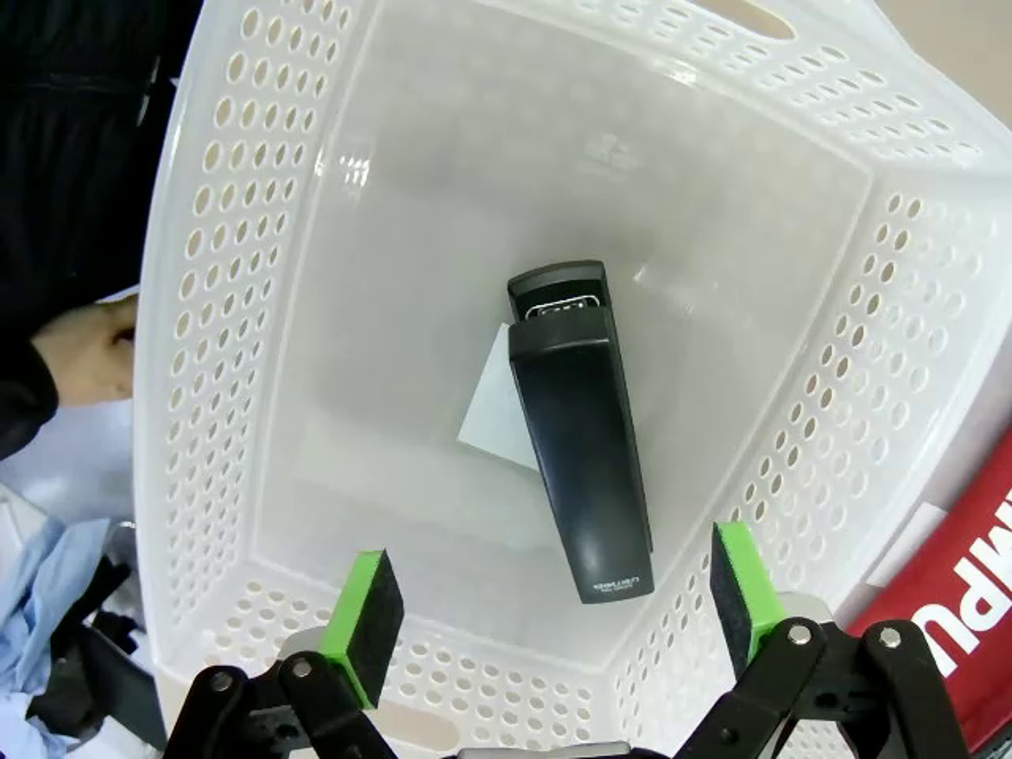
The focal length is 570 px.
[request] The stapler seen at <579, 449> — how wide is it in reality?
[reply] 29 millimetres
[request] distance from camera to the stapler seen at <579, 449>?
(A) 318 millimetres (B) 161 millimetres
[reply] B
